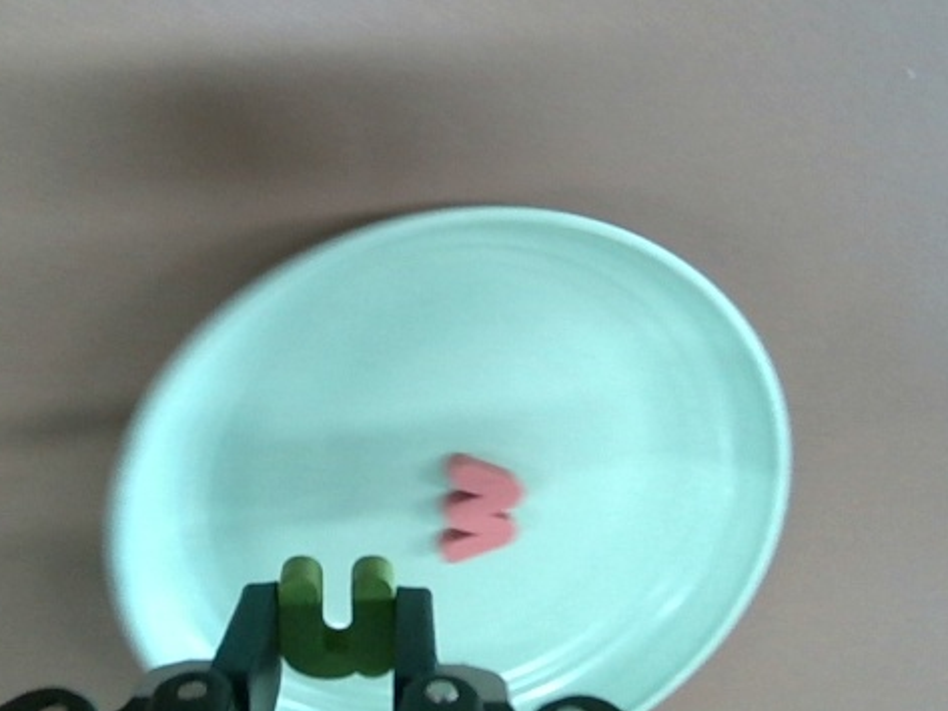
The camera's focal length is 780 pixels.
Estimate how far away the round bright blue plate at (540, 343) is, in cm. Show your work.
Real size ≈ 18.9 cm
Opposite edges: (138, 411), (786, 494)
Apparent size = sqrt((786 - 138)^2 + (494 - 411)^2) = 653 px
Distance from the camera = focal length * real size / apparent size = 780 * 18.9 / 653 = 22.6 cm
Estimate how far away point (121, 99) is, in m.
0.19
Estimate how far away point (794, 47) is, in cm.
21.0
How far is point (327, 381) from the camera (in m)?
0.22
